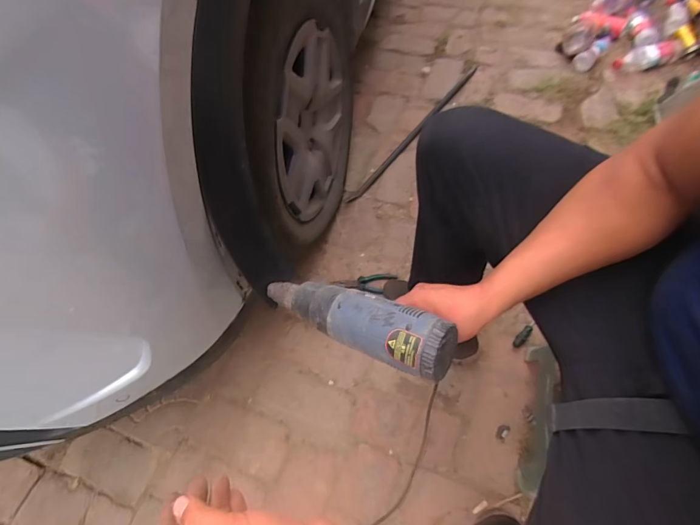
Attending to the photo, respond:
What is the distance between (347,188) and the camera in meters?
1.178

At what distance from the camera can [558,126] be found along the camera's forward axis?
124.5cm

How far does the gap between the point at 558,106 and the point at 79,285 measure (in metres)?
1.430

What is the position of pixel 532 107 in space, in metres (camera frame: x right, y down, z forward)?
(0.618, -0.523, 1.305)

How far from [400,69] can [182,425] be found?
4.518 ft

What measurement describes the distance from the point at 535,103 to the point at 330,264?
90.5 cm

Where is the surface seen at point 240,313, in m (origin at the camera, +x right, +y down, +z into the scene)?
(-0.191, 0.089, 0.673)

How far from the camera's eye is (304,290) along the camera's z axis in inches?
20.43

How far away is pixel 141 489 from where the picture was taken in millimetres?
829

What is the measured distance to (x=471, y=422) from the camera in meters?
0.837

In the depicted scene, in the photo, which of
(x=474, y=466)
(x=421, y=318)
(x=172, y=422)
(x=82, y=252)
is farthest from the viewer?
(x=172, y=422)

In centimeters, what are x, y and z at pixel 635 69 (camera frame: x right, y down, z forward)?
(97.8, -66.0, 132.0)

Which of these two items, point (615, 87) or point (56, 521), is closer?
point (56, 521)

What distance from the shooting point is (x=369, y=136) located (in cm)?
130.1

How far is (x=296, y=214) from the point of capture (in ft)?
2.898

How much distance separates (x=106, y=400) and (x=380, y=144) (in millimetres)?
1044

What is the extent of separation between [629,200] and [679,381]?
0.624 feet

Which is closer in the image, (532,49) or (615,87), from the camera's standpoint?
(615,87)

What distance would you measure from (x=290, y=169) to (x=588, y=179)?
21.54 inches

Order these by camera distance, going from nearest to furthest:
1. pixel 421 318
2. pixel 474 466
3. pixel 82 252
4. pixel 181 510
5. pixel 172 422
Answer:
pixel 181 510 < pixel 421 318 < pixel 82 252 < pixel 474 466 < pixel 172 422

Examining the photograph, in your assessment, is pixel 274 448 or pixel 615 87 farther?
pixel 615 87

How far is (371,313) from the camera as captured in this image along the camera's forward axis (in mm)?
458

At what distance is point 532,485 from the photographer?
2.504 feet
